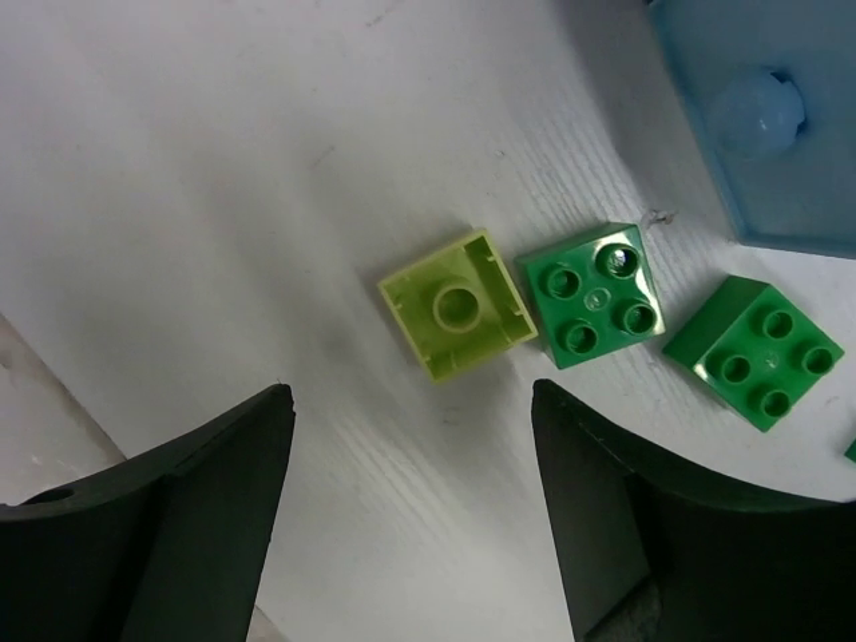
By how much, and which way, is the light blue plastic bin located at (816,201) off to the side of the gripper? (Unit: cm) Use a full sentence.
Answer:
The lateral offset of the light blue plastic bin located at (816,201) from the gripper fingertips is 9.2 centimeters right.
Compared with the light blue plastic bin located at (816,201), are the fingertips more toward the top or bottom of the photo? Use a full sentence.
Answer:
The fingertips are nearer the bottom of the photo than the light blue plastic bin located at (816,201).
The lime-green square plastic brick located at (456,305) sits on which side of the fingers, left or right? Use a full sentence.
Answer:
With respect to the fingers, the lime-green square plastic brick located at (456,305) is located on the right.
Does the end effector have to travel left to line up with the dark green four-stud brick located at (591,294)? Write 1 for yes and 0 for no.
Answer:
0
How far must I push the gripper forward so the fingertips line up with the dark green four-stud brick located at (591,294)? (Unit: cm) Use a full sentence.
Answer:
Counting only the direction the gripper points, the dark green four-stud brick located at (591,294) is ahead of the jaw tips by 1.5 centimeters.
